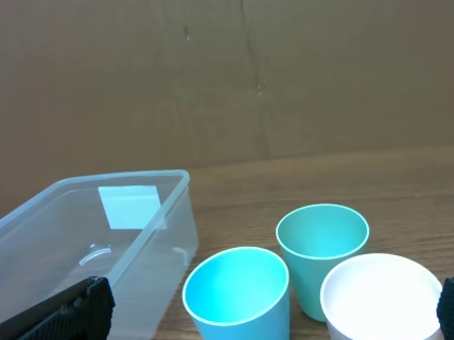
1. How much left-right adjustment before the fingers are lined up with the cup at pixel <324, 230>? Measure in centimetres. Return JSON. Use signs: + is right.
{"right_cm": 5.0}
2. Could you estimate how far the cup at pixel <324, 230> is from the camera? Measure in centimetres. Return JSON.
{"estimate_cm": 32.9}
